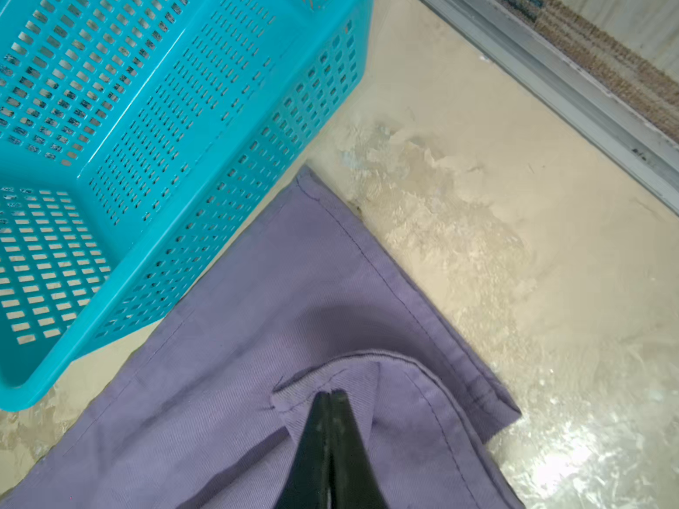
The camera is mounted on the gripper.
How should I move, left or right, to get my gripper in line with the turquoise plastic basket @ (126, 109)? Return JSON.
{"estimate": "left"}
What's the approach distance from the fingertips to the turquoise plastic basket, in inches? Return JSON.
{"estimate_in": 10.9}
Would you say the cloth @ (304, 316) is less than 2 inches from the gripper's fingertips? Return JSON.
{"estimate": false}
